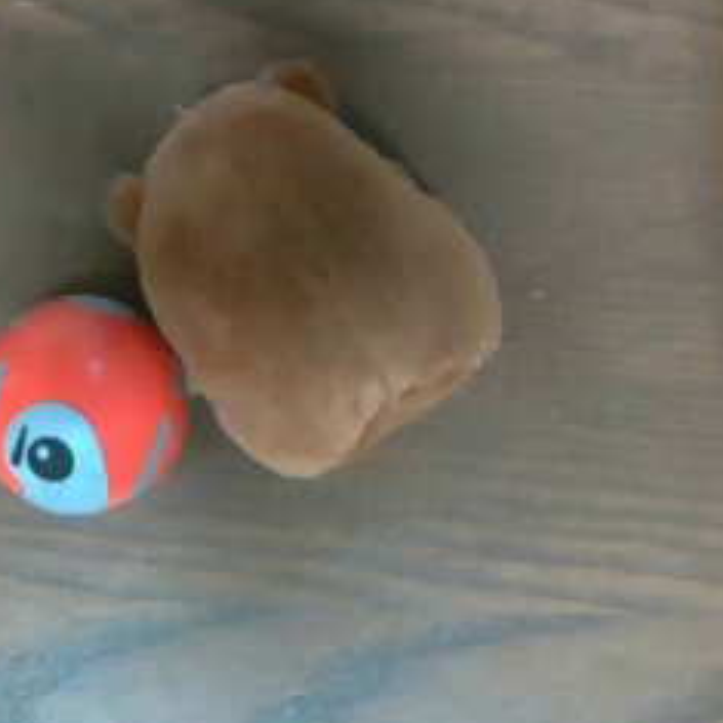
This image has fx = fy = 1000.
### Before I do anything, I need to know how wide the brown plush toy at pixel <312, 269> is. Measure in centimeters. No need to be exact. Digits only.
7

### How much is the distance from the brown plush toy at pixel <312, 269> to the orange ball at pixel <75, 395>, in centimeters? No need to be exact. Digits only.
7

